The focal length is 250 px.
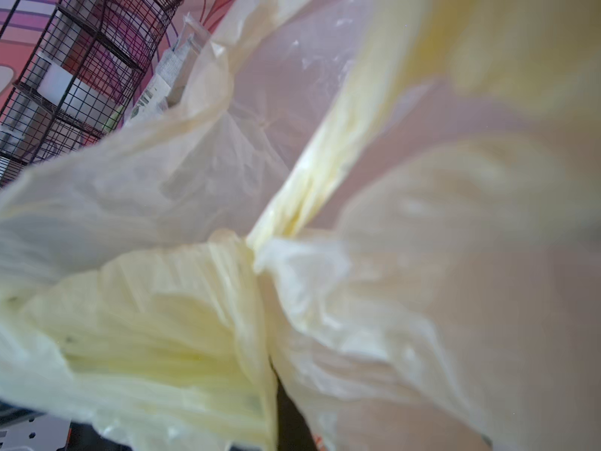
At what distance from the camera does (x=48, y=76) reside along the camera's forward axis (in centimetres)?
31.8

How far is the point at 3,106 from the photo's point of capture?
35.0 centimetres

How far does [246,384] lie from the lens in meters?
0.08

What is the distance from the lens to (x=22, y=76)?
0.36 m

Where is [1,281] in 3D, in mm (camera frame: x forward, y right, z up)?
(54, -73, -13)

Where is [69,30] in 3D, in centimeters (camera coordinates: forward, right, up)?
(37.0, -37.4, 29.7)

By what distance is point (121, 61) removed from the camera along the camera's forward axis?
431mm

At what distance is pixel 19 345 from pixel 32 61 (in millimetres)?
547

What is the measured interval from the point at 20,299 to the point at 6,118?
1.766 feet

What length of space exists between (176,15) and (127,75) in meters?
0.15

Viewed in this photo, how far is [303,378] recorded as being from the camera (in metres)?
0.11

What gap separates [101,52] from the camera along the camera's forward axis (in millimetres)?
414

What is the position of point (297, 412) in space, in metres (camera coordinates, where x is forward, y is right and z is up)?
(0.066, -0.001, -0.045)

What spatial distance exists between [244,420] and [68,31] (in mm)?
583

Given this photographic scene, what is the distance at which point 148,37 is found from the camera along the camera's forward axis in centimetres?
45.1

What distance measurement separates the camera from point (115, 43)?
0.42 m
